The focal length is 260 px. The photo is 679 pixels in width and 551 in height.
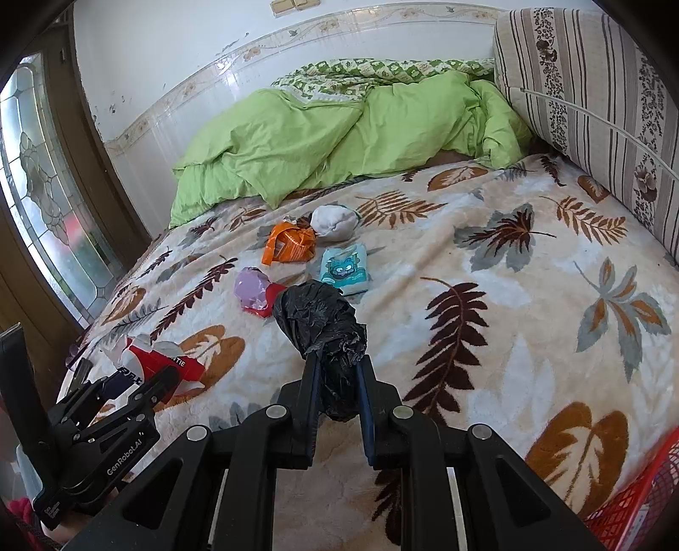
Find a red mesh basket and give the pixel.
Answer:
(632, 499)

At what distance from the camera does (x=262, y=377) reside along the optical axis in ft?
0.73

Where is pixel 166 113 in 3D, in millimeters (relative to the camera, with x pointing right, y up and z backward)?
(-721, 770, -741)

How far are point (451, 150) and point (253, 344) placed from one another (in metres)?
0.64

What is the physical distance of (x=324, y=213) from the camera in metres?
0.35

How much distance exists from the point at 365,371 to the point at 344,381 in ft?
0.05

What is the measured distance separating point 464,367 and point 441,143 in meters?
0.56

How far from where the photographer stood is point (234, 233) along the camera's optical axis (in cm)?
51.8

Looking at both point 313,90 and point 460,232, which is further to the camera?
point 313,90

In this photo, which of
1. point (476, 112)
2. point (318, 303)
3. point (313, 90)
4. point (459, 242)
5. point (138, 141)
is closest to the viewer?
point (318, 303)

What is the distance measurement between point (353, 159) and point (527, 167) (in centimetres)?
42.1

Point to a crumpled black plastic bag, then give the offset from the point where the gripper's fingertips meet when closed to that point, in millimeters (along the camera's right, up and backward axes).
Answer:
(318, 318), offset (-9, 24, 5)

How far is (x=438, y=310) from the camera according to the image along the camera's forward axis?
0.23m

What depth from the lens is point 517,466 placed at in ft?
0.14

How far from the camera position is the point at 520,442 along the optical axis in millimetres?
114

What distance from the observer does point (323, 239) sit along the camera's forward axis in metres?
0.36

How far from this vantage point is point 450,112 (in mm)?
465

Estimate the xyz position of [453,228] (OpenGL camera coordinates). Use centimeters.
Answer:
(15.3, 8.3, -30.4)

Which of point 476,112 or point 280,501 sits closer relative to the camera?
point 280,501
